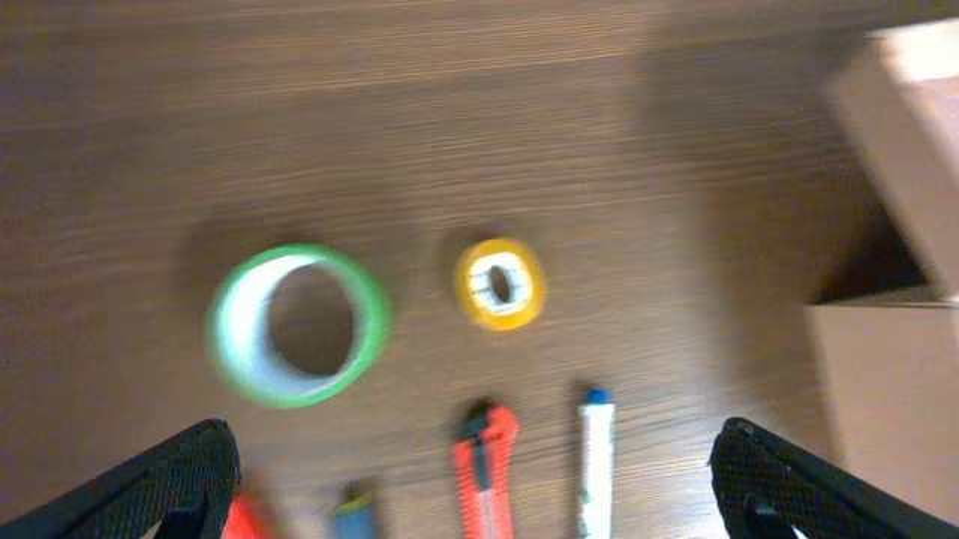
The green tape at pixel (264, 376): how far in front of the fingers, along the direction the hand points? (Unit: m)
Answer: 0.157
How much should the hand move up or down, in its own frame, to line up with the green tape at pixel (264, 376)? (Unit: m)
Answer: 0.109 down
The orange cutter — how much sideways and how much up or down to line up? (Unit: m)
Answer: 0.003 right / 0.165 down
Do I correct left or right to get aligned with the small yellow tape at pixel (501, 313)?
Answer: right
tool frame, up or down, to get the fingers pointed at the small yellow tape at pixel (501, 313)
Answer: down
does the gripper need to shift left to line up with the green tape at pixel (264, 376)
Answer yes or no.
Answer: yes
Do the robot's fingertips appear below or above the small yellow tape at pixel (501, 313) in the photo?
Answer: below
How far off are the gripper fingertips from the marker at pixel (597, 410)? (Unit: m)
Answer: 0.234
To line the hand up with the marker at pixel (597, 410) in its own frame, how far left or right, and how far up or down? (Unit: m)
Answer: 0.075 right / 0.145 down
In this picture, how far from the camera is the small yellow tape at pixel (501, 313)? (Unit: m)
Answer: 0.307
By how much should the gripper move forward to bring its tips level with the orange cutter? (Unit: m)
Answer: 0.157
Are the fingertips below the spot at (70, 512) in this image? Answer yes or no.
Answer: no
